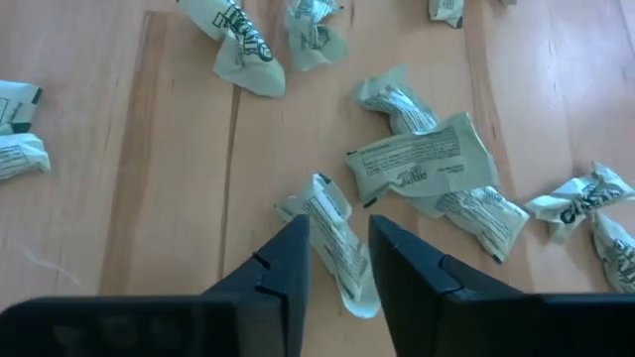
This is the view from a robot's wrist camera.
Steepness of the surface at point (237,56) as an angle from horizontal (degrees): 50
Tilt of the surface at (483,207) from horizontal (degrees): 11
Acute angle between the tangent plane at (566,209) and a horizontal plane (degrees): 14
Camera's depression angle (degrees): 75
